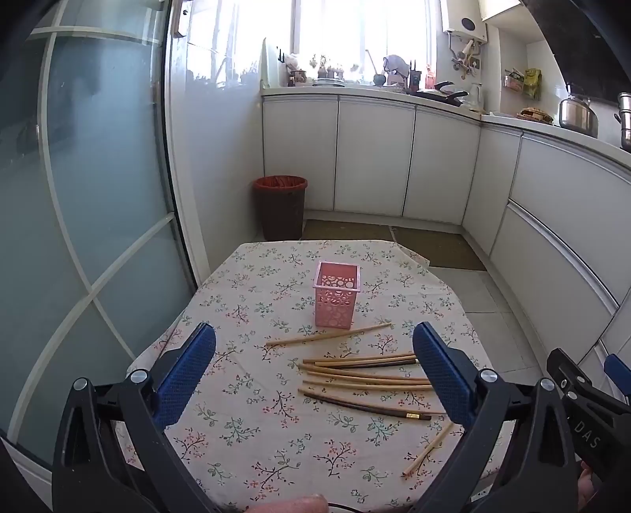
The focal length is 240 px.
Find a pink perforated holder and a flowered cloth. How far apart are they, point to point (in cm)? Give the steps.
Pink perforated holder: at (337, 294), depth ≈ 40.2 cm
Flowered cloth: at (245, 414), depth ≈ 29.1 cm
Gap in the image plane ≈ 21.9 cm
Depth gap = 40.2 − 29.1 = 11.1 cm
Distance = √(gap in the image plane² + depth gap²) = √(21.9² + 11.1²) = 24.6 cm
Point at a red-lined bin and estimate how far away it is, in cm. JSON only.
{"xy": [281, 207], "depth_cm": 110.8}
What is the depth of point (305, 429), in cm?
27.9
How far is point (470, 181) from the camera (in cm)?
115.4
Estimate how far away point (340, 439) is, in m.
0.266
